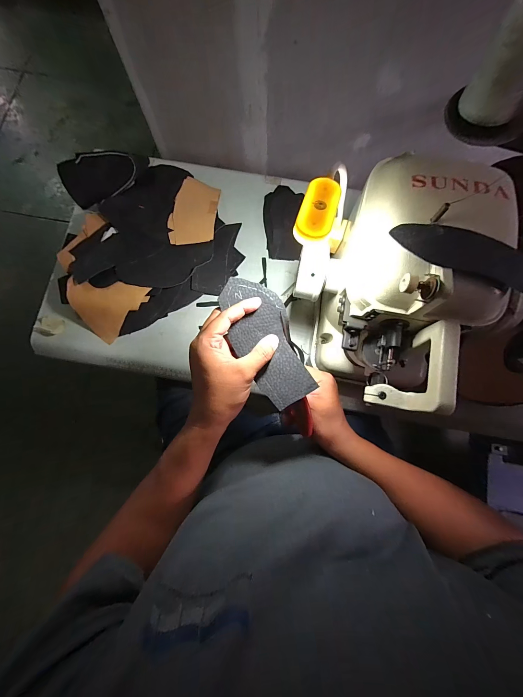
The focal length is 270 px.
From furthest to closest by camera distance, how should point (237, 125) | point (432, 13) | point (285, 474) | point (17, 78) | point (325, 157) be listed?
point (17, 78) > point (325, 157) > point (237, 125) > point (432, 13) > point (285, 474)

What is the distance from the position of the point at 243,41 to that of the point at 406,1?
46.4 centimetres

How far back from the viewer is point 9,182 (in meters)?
1.593

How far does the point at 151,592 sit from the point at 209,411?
0.154 m

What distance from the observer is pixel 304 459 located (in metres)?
0.375

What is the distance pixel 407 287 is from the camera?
0.910 ft

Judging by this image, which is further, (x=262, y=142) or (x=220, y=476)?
(x=262, y=142)

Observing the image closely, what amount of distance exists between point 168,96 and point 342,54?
2.134ft

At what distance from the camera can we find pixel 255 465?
0.370m

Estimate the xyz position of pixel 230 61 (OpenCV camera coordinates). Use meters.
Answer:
(-0.104, -0.952, 0.902)

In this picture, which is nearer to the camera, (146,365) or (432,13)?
(146,365)

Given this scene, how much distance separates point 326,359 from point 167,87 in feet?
4.076

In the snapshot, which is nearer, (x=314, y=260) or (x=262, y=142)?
(x=314, y=260)

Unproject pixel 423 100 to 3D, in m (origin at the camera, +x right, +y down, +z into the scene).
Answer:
(0.547, -0.838, 0.920)

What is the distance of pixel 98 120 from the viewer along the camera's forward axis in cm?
178.5

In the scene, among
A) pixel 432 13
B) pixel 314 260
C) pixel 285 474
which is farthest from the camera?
pixel 432 13

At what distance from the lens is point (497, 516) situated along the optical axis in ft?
1.176

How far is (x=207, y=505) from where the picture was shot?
1.018 ft

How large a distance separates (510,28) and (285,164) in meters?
1.066

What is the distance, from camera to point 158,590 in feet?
0.715

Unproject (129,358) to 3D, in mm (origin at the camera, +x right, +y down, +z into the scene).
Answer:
(-279, 21, 576)

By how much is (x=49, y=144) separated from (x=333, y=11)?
66.87 inches

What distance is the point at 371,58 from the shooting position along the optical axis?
0.892 m
